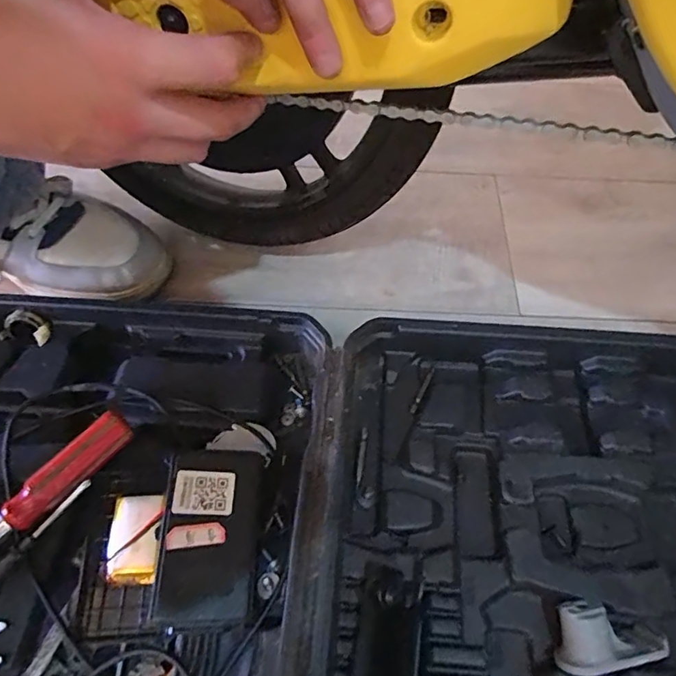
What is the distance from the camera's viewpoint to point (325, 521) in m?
0.327

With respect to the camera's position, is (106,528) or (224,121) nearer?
(224,121)

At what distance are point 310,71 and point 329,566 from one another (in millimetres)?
282

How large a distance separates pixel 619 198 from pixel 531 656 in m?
0.461

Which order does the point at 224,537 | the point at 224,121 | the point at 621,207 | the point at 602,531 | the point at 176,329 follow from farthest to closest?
the point at 621,207
the point at 176,329
the point at 602,531
the point at 224,537
the point at 224,121

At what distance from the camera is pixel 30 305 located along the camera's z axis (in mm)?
420

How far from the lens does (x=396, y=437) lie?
1.313 feet

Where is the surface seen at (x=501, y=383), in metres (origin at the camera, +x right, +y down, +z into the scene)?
(0.132, 0.036, 0.408)

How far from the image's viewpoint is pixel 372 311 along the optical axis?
0.479 metres

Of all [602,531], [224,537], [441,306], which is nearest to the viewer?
[224,537]

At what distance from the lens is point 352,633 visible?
312mm

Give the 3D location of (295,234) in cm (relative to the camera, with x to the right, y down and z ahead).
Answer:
(-3.8, -9.5, 46.2)

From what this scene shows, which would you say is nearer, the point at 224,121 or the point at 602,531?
the point at 224,121

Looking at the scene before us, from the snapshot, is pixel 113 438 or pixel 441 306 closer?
pixel 113 438

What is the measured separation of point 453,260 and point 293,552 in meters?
0.312

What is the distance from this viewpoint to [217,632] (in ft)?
1.002

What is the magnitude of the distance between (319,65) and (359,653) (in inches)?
12.77

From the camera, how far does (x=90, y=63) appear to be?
0.223 metres

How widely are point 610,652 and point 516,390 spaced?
17.3cm

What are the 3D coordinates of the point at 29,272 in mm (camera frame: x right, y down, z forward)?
(-265, -57, 450)

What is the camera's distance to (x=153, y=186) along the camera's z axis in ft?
1.614

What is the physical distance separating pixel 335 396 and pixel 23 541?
0.213m

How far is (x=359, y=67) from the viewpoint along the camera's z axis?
25.8 centimetres
